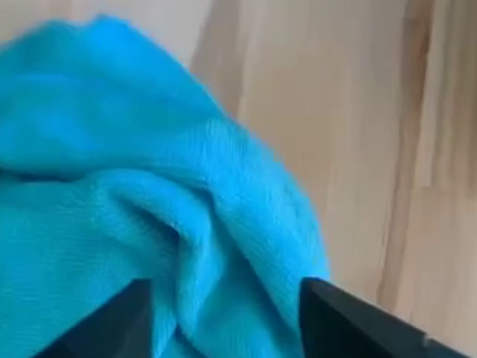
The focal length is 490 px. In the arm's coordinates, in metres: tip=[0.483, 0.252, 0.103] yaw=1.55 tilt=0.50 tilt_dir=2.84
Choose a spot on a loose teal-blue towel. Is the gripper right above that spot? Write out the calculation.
Loose teal-blue towel: pixel (134, 245)
Going straight down, the gripper lands at: (191, 289)
Gap right in the image ≈ -0.019 m
Gap up in the image ≈ 0.015 m
Image right, in the arm's axes = (cos(yaw), sin(yaw)) = (cos(1.55), sin(1.55)) = (0.021, 1.000)
Image up, in the arm's axes = (-sin(yaw), cos(yaw)) = (-1.000, 0.021)
Move = gap right × image right + gap up × image up = -0.019 × (0.021, 1.000) + 0.015 × (-1.000, 0.021) = (-0.015, -0.019) m
Target = tip + move = (0.483, 0.252) + (-0.015, -0.019) = (0.468, 0.233) m
Length of the move = √((-0.015)² + (-0.019)²) = 0.024 m
Lined up (within 0.02 m)? 0.024 ≥ 0.02, so no
